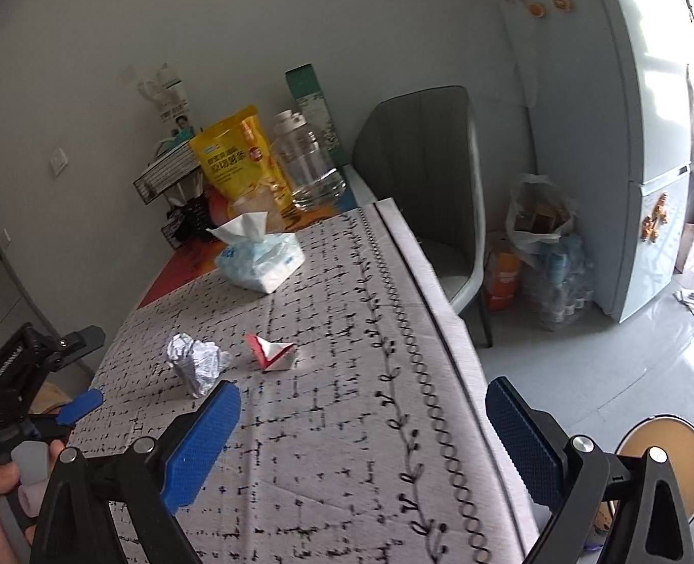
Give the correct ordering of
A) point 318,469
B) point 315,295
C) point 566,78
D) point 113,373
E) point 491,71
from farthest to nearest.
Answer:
1. point 491,71
2. point 566,78
3. point 113,373
4. point 315,295
5. point 318,469

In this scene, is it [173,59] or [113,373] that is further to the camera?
[173,59]

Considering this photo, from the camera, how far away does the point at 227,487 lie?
0.718 ft

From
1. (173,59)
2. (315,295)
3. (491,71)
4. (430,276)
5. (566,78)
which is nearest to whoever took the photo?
(430,276)

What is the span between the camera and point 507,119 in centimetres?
93.9

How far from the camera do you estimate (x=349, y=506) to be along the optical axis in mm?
179

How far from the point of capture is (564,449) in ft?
0.196

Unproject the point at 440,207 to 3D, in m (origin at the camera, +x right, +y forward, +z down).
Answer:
(0.265, 0.843, -0.214)

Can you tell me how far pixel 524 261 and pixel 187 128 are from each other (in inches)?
49.77

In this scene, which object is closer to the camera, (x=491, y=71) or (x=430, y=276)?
(x=430, y=276)

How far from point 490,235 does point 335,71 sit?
852 mm

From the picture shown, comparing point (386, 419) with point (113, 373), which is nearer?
point (386, 419)

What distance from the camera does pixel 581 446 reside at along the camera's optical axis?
5.7 centimetres

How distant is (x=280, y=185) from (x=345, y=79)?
0.462 m

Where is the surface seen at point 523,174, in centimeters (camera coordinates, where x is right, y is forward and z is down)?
(66.6, 99.5, -41.8)

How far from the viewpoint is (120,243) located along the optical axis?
103.1 cm

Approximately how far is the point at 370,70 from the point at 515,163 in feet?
2.162

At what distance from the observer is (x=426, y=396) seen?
23.3 centimetres

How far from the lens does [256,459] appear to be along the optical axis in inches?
9.34

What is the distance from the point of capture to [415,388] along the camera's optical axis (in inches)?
9.55

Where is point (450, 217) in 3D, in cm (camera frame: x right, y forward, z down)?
(28.2, 80.7, -17.9)

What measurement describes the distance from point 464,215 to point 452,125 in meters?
0.232

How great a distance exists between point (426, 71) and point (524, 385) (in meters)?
1.112
